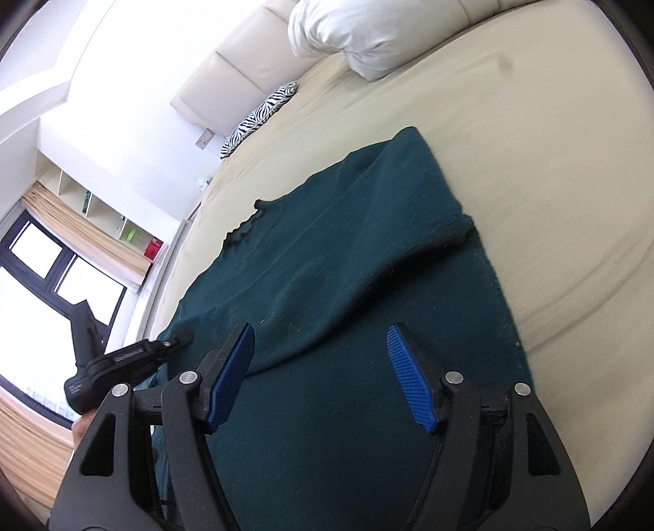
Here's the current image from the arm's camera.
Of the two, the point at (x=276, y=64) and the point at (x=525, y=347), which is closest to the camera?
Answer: The point at (x=525, y=347) is in front.
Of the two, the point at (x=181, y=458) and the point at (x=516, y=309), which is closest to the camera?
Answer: The point at (x=181, y=458) is in front.
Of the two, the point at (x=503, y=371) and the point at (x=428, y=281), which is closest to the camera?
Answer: The point at (x=503, y=371) is in front.
